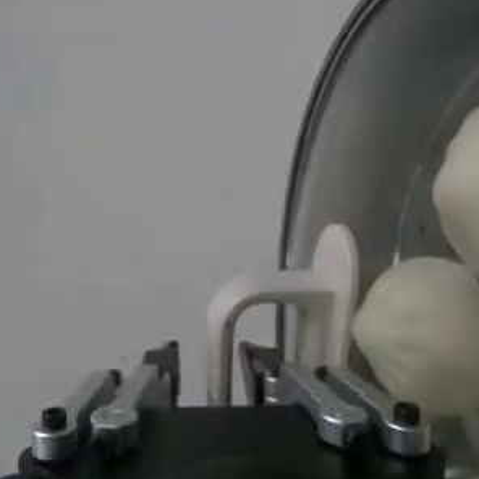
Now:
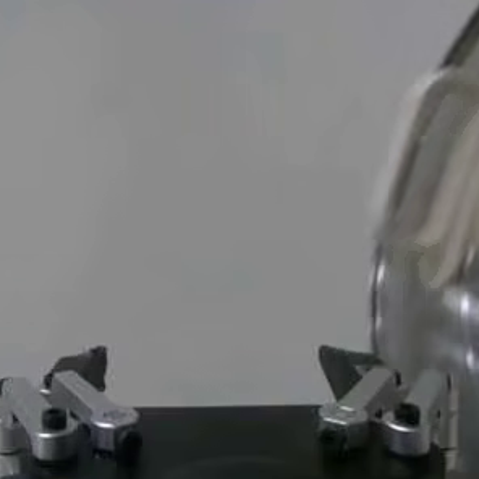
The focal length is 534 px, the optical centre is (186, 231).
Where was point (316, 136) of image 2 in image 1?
[206, 208]
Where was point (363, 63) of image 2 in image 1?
[240, 113]
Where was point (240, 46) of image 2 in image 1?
[91, 127]
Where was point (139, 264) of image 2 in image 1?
[43, 397]
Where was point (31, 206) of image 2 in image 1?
out of view
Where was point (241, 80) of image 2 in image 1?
[104, 165]
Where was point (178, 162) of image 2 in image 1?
[56, 275]
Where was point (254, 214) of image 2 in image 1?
[159, 311]
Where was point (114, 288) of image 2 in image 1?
[22, 431]
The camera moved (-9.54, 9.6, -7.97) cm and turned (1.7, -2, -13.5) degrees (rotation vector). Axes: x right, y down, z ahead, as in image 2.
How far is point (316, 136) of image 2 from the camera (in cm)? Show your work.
Same point in image 1: (206, 208)
Lens distortion: small
Corrected for the turn = (206, 208) rotated by (-1.7, 2, 13.5) degrees = (227, 231)
Disparity in y = 231 - 136 = 95 px
Pixels from centre = 231 - 231 = 0 px
Depth = (focal length × move down - pixels from centre × move ahead) / disparity = (534 × 9.6 - 0 × (-7.97)) / 95 = (5126.4 - 0) / 95 = 5126.4 / 95 = 54.0 cm
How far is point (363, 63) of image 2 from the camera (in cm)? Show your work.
Same point in image 1: (240, 113)
Lens distortion: small
Corrected for the turn = (240, 113) rotated by (-1.7, 2, 13.5) degrees = (283, 147)
Disparity in y = 147 - 63 = 84 px
Pixels from centre = 147 - 231 = -84 px
Depth = (focal length × move down - pixels from centre × move ahead) / disparity = (534 × 9.6 - (-84) × (-7.97)) / 84 = (5126.4 - 669.48) / 84 = 4456.92 / 84 = 53.1 cm
